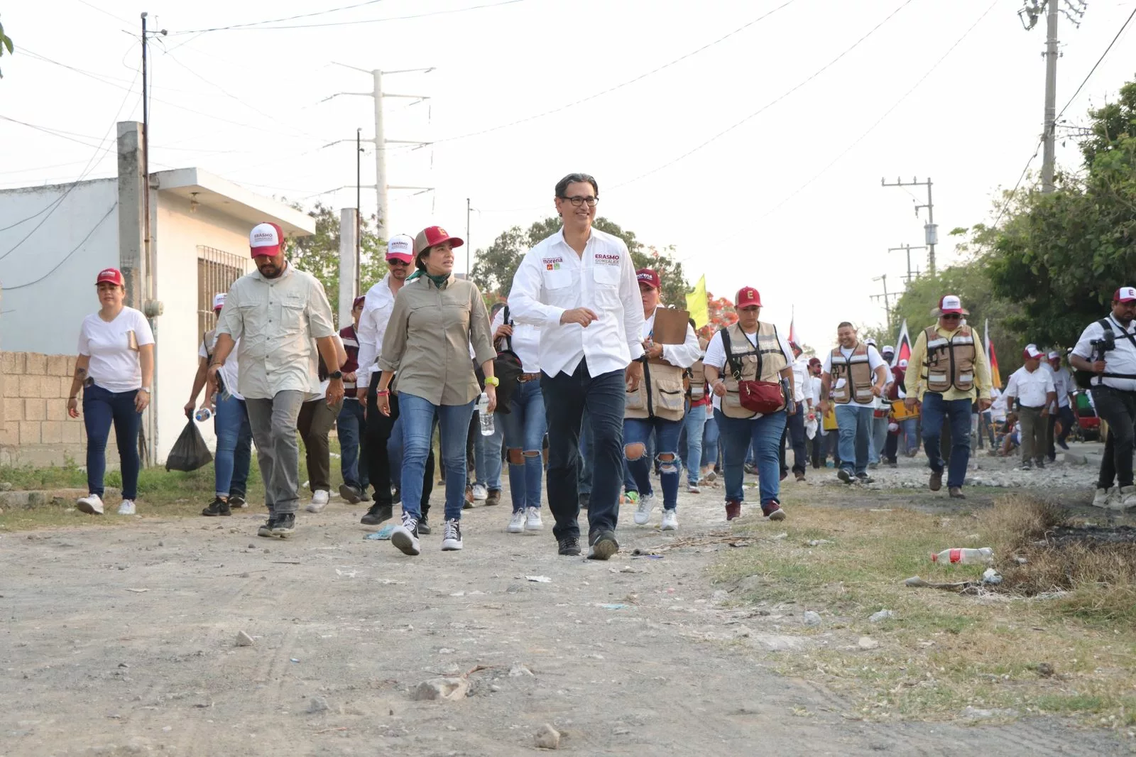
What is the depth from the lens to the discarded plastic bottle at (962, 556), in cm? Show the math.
Opposite edges: (930, 556), (993, 555)
Physical size parallel to the image plane ≈ 31.5 cm
Apparent size = sqrt((993 - 930)^2 + (556 - 555)^2) = 63 px
Focal length ≈ 1330 px
Distance from the camera = focal length * physical size / apparent size = 1330 * 31.5 / 63 = 665.0 cm
